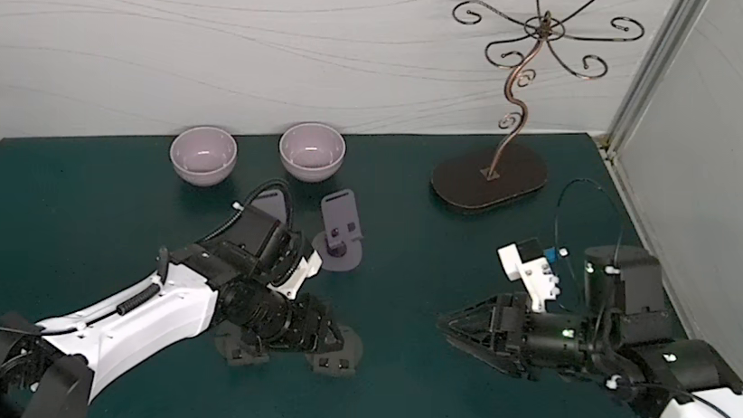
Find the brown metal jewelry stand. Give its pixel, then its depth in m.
(488, 178), 1.172 m
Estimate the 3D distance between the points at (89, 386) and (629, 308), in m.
0.48
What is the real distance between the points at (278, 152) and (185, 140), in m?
0.16
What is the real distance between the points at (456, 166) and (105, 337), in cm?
80.7
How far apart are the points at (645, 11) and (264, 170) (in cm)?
67.4
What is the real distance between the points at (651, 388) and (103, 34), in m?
0.91
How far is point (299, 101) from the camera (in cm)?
120.0
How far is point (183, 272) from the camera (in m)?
0.65
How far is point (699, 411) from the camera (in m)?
0.52
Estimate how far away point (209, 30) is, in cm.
109.6
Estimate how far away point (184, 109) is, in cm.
122.4
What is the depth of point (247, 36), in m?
1.11
